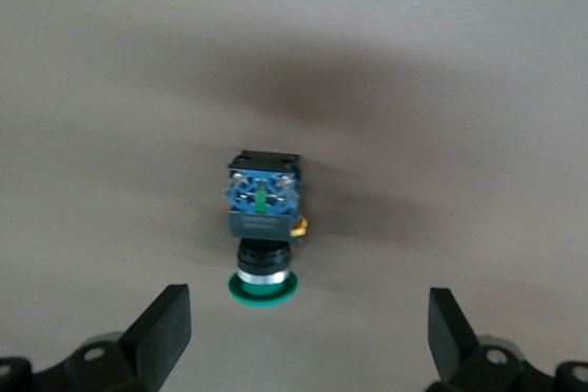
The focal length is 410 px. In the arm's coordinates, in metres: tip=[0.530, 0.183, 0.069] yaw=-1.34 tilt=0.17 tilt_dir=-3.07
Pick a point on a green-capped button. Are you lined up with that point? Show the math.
Green-capped button: pixel (261, 208)
Where the gripper would land: (323, 215)
Gap right in the image ≈ -0.029 m
Gap up in the image ≈ 0.017 m
Image right, in the arm's axes = (cos(yaw), sin(yaw)) = (cos(-1.34), sin(-1.34)) = (0.229, -0.973)
Image up, in the arm's axes = (-sin(yaw), cos(yaw)) = (0.973, 0.229)
Move = gap right * image right + gap up * image up = -0.029 * (0.229, -0.973) + 0.017 * (0.973, 0.229) = (0.010, 0.032) m
Goal = tip + move = (0.530, 0.183) + (0.010, 0.032) = (0.540, 0.215) m
Distance to move = sqrt(0.010^2 + 0.032^2) = 0.034 m
Lined up (within 0.02 m)? 0.034 >= 0.02, so no
